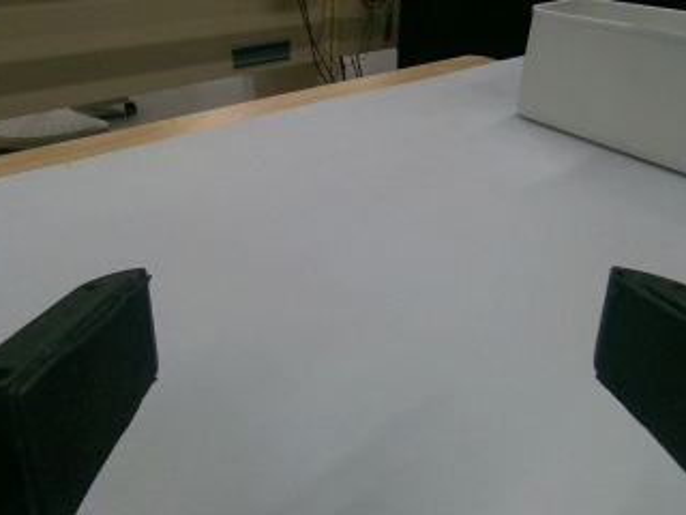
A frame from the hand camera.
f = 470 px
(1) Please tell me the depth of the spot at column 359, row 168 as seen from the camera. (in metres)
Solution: That's 0.36 m.
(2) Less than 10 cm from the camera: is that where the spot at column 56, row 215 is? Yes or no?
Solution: No.
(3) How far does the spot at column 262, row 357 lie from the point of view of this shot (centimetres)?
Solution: Roughly 21 cm.
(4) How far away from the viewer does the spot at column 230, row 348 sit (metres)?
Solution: Depth: 0.21 m.
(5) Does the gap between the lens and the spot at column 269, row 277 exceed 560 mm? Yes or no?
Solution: No.
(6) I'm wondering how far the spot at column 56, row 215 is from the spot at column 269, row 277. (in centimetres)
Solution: About 16 cm.
